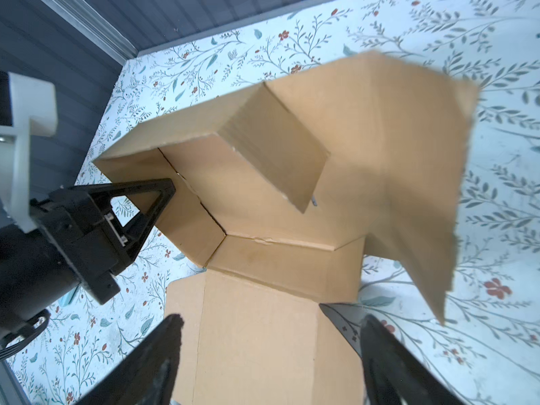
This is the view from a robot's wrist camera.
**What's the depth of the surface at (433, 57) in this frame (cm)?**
Somewhere near 24.1 cm.

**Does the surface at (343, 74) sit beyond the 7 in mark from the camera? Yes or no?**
No

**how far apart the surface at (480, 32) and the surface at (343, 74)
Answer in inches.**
About 9.8 in apart.

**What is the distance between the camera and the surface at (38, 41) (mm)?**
I'd estimate 497 mm.

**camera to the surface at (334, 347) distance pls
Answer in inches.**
About 6.8 in.

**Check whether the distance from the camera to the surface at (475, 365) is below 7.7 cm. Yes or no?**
No

